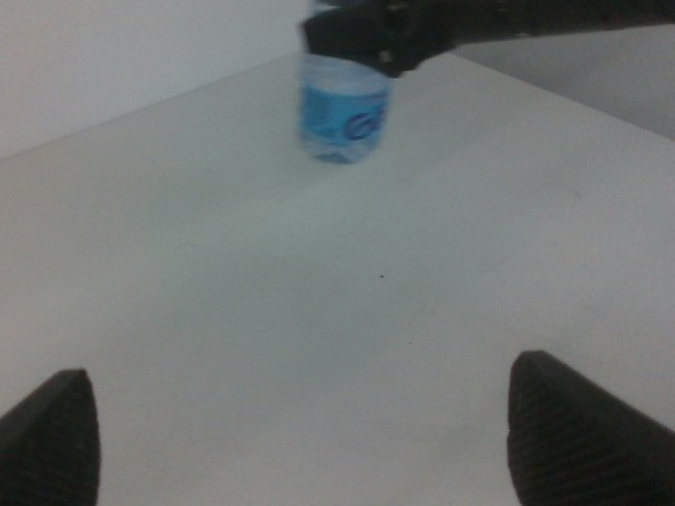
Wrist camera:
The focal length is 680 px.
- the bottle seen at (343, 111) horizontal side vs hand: right
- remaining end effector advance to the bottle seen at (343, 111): 17.2 in
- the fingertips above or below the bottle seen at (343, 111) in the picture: below
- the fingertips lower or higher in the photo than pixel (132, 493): higher
